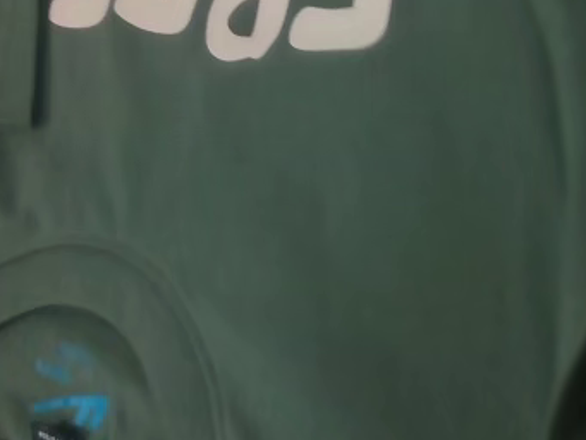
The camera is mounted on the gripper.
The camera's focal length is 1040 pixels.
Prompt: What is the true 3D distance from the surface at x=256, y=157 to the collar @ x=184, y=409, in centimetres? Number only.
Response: 8.2

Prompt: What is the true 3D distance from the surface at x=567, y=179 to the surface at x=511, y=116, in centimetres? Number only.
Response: 2.4

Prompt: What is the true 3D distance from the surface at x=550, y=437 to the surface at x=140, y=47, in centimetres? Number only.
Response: 19.5

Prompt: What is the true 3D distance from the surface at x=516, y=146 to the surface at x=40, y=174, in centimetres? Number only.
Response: 18.9

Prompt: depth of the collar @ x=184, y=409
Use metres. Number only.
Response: 0.326

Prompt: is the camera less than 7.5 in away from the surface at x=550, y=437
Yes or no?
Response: no

